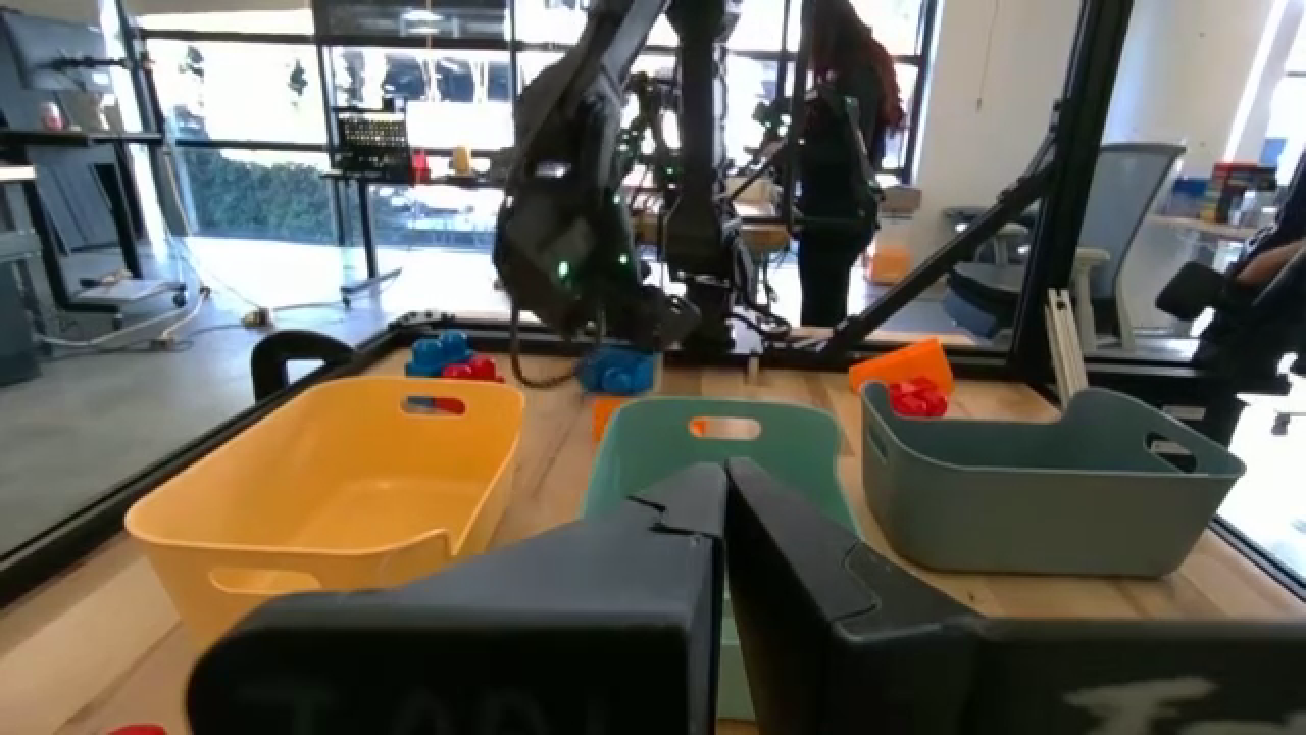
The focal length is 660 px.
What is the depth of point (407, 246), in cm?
412.9
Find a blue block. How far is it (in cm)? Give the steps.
Pixel: (615, 374)
Endpoints: (578, 371), (654, 371)
Size in pixels = 654 - 578 = 76 px
True size ≈ 7.8 cm
Depth = focal length × true size / size in pixels = 660 × 7.8 / 76 = 67.7 cm
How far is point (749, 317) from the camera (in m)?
0.820
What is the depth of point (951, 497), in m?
0.381
